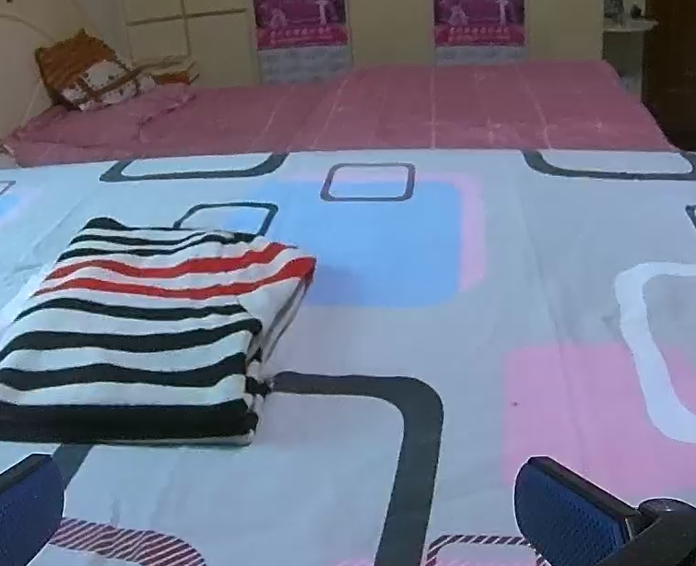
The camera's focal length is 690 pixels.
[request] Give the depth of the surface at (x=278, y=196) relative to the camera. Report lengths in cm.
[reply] 79.9 centimetres
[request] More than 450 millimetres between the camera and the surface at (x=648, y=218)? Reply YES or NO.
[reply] YES
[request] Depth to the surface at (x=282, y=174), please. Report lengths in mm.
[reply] 850 millimetres
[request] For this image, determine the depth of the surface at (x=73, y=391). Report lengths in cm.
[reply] 44.5 centimetres
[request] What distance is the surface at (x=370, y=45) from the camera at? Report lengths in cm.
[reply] 281.8 centimetres
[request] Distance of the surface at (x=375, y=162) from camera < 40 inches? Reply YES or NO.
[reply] YES
